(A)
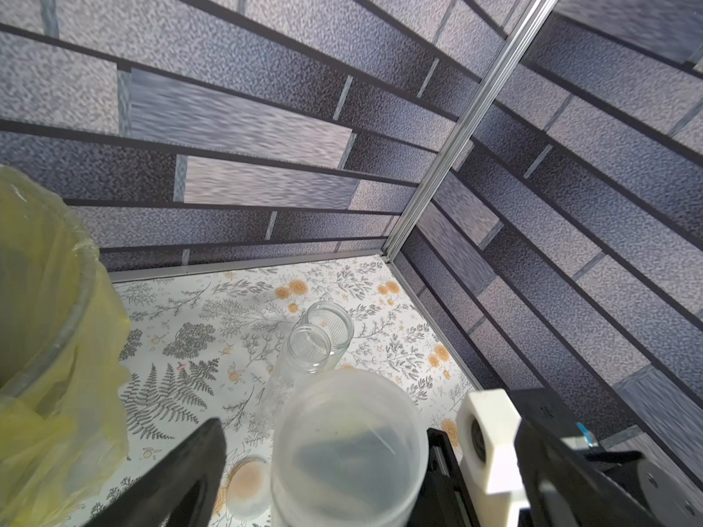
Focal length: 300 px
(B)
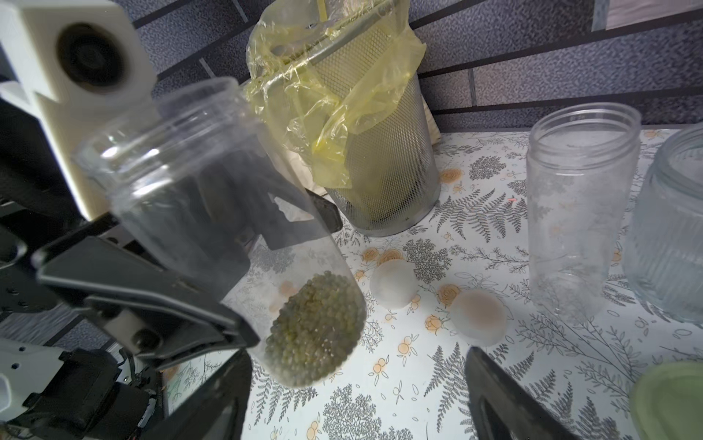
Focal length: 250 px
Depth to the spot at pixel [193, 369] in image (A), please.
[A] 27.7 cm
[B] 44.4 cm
B
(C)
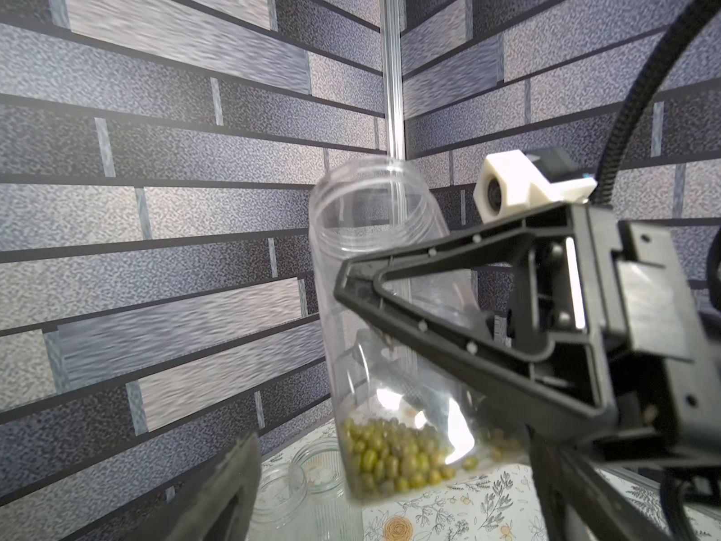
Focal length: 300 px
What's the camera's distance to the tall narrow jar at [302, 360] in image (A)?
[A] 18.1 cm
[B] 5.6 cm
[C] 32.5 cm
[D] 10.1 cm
C
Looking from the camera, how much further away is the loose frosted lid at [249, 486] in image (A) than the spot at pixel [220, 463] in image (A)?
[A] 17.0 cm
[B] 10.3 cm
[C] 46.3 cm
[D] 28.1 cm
D
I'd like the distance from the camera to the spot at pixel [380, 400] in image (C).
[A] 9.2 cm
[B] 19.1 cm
A
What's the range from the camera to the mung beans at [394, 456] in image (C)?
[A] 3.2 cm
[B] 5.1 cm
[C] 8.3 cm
C
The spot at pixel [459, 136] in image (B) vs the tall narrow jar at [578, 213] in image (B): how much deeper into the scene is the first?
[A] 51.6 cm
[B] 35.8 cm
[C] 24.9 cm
B
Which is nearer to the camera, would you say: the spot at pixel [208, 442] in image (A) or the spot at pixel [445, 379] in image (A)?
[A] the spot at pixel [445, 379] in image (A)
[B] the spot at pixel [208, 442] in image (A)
B
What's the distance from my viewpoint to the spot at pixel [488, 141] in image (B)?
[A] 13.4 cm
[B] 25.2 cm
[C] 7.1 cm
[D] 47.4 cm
D
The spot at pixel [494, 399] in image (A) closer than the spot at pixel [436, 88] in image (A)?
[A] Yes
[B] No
A
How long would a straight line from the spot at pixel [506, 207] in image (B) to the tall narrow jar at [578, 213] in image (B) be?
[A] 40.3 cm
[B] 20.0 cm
B
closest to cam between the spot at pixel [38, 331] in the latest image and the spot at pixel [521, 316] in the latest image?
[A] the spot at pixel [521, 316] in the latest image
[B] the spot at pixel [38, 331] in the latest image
A
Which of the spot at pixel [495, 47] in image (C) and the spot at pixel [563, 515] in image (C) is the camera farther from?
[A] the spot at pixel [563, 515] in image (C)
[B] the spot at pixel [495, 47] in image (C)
B
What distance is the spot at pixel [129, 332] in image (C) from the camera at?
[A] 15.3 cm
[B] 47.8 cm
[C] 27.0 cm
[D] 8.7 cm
B
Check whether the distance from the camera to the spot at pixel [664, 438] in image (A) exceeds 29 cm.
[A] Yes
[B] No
A
